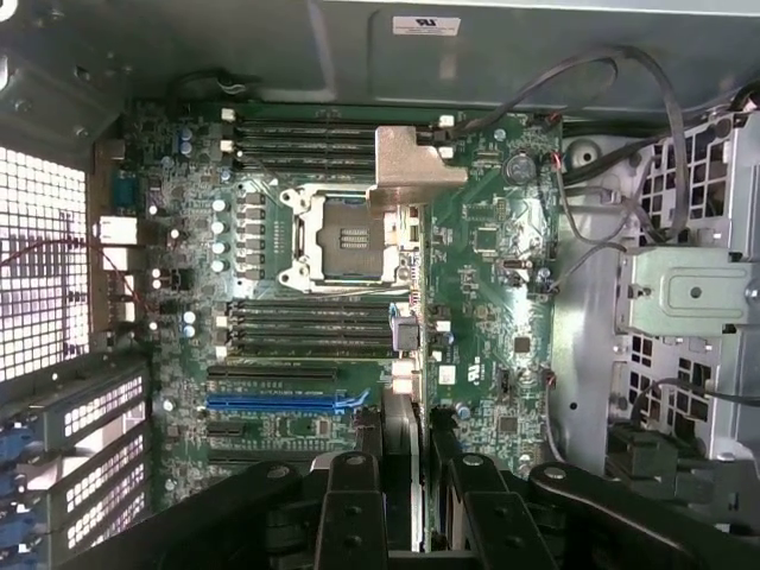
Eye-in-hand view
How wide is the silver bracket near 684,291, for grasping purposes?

48 millimeters.

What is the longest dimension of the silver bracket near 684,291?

72 millimeters.

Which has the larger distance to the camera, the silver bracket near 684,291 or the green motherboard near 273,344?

The green motherboard.

